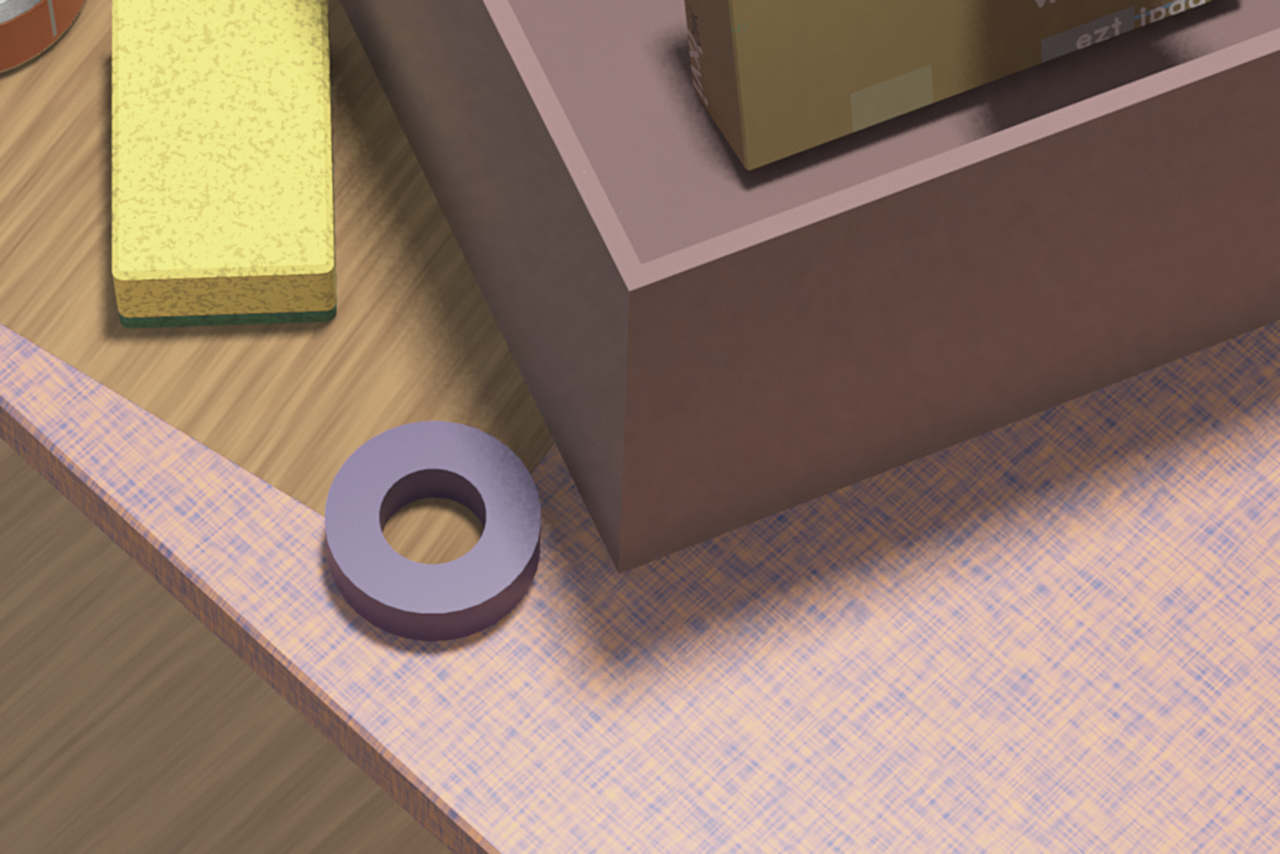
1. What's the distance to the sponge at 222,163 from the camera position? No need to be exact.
The sponge at 222,163 sits about 1.5m away.
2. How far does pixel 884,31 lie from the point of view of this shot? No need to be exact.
1.5m.
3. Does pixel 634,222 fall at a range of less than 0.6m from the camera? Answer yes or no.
No
